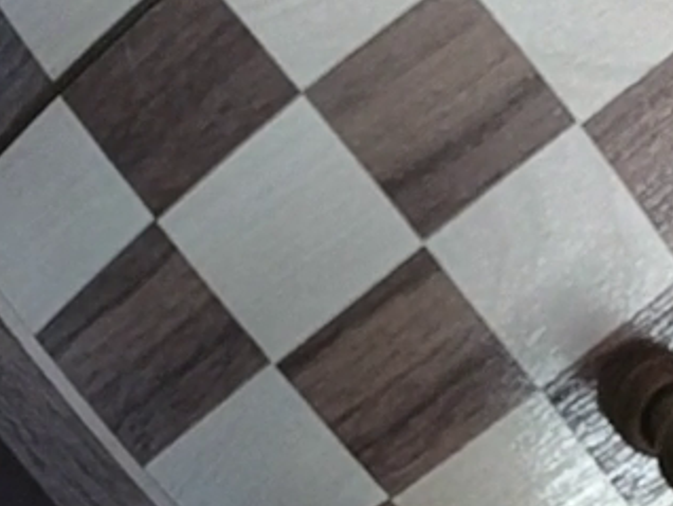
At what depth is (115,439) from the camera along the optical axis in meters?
0.116

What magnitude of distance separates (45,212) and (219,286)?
1.30 inches

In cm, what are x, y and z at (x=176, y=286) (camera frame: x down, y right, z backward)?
(0.5, -2.6, -11.3)

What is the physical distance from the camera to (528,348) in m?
0.109

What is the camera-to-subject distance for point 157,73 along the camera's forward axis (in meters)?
0.110

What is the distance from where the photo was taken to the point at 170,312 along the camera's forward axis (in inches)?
4.47

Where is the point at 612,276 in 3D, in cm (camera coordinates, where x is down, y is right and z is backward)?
(0.3, 4.3, -10.6)

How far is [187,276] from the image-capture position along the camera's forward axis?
113 millimetres

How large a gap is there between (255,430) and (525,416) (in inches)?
1.74

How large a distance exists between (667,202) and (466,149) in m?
0.033

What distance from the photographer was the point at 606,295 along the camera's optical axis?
0.350 ft

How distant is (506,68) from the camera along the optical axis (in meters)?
0.105

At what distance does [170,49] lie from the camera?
0.359ft

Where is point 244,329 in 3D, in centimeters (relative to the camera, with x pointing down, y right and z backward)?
(1.2, -1.5, -11.2)

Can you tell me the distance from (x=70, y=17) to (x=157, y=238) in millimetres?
41

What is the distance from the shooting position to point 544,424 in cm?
11.0

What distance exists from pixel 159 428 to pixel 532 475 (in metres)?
0.063

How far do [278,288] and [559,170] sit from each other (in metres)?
0.047
